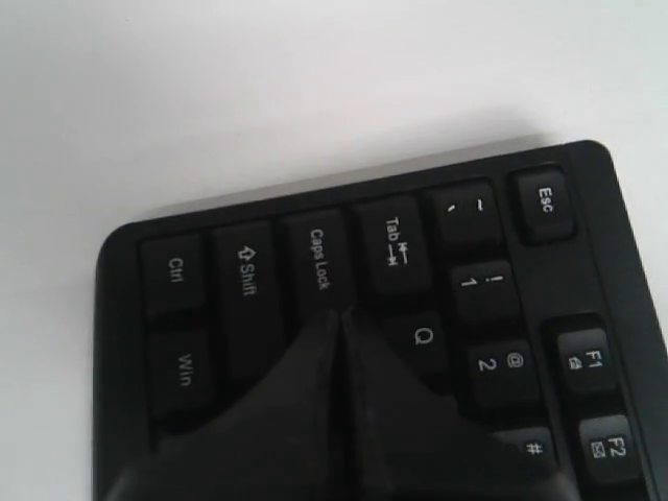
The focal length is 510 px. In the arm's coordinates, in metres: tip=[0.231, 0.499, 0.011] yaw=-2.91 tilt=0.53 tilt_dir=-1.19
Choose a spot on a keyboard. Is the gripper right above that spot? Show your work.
Keyboard: at (495, 266)
Going straight down, the gripper lands at: (343, 365)
Offset right in the image ≈ 0.038 m
Offset up in the image ≈ 0.026 m
Image right, in the arm's axes = (cos(yaw), sin(yaw)) = (cos(-2.91), sin(-2.91)) = (-0.973, -0.230)
Image up, in the arm's axes = (-sin(yaw), cos(yaw)) = (0.230, -0.973)
Move = offset right · image right + offset up · image up = 0.038 · (-0.973, -0.230) + 0.026 · (0.230, -0.973) = (-0.031, -0.034) m
New position = tip + move = (0.231, 0.499) + (-0.031, -0.034) = (0.200, 0.465) m
Length of the move = √((-0.031)² + (-0.034)²) = 0.046 m
Lined up (within 0.02 m)? 0.046 ≥ 0.02, so no
